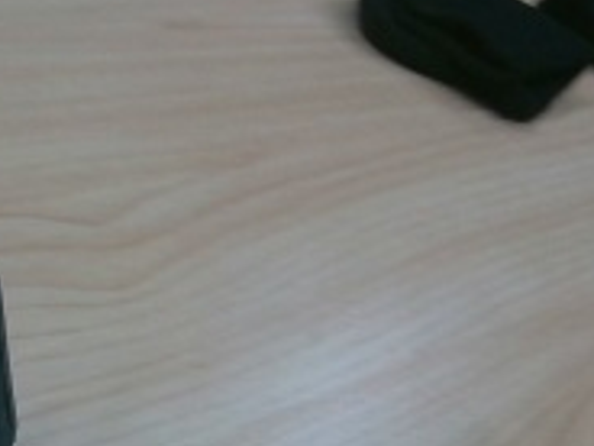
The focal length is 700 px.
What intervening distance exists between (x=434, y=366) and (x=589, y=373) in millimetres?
46

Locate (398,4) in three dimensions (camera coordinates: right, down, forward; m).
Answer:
(0.043, -0.092, 0.310)

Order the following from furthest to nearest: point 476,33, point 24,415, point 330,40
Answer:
point 330,40, point 476,33, point 24,415

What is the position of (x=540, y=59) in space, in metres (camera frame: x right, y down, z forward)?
(0.098, -0.065, 0.291)

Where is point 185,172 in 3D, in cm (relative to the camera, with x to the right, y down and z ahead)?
(-3.5, -1.5, 21.8)

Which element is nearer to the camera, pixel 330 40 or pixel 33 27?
pixel 33 27

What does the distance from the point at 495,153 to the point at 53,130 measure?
160mm

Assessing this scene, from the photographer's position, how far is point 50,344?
15.6cm

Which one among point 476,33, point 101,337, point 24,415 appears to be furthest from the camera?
point 476,33

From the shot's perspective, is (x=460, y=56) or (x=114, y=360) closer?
(x=114, y=360)

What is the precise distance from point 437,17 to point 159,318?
0.632 ft

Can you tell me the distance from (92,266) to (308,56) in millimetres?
157

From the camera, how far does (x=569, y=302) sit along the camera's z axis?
0.212m

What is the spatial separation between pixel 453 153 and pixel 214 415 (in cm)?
15.2

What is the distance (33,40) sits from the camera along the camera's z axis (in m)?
0.259

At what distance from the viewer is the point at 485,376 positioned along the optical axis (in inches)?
7.07

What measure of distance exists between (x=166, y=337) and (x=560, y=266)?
130 mm

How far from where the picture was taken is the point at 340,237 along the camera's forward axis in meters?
0.211

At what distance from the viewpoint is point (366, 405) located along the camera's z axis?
16.4 cm

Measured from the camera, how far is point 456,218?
0.233 metres

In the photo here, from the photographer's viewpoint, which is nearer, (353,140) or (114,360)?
(114,360)

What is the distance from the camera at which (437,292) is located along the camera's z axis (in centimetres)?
20.2

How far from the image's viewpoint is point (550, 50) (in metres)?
0.301
